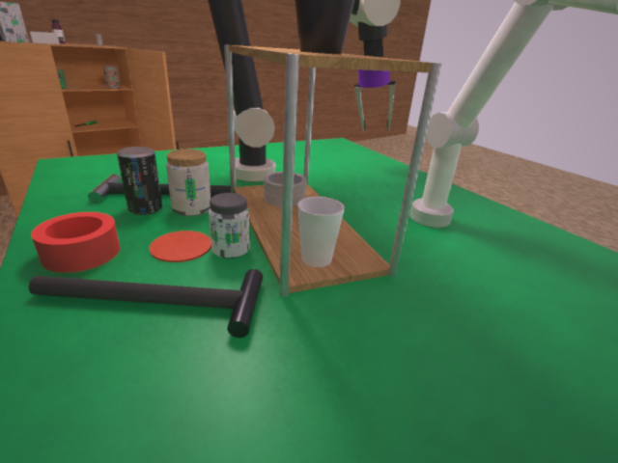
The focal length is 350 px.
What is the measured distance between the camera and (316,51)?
494mm

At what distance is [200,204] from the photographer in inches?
27.44

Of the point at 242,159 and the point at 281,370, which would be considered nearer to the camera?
the point at 281,370

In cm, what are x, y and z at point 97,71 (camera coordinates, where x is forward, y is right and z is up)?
(203.4, -122.7, 92.5)

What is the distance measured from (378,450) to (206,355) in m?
0.205

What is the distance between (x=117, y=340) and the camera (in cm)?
41.1

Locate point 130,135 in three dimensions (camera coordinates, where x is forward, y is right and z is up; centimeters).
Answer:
(225.2, -114.2, 61.6)

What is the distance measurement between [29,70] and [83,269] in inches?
67.80

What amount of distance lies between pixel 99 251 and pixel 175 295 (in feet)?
0.559

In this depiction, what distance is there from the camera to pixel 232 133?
0.766m

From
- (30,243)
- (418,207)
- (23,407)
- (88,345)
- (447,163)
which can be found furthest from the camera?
(418,207)

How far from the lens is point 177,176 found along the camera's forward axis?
2.164ft

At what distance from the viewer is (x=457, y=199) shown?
0.886 meters

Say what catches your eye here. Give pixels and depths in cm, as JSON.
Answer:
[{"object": "jar", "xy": [188, 182], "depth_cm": 66.7}, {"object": "cup", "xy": [319, 229], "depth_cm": 51.1}]

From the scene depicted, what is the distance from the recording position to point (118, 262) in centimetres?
54.8

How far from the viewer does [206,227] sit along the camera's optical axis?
0.670 meters

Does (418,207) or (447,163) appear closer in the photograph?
(447,163)

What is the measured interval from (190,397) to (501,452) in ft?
0.977
